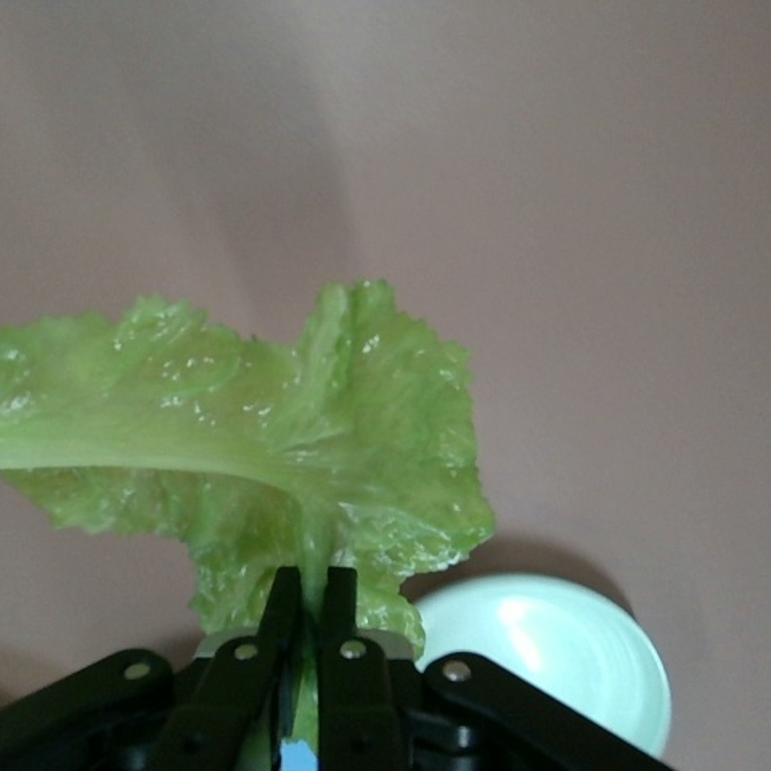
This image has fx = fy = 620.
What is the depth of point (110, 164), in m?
0.333
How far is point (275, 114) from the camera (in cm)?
32.6
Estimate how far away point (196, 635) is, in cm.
40.6
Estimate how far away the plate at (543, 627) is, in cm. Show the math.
Real size ≈ 16.3 cm
Edges: (423, 598), (668, 690)
Size in pixels = √((668 - 423)² + (690 - 598)²) = 262 px
Depth = focal length × real size / size in pixels = 620 × 16.3 / 262 = 38.6 cm
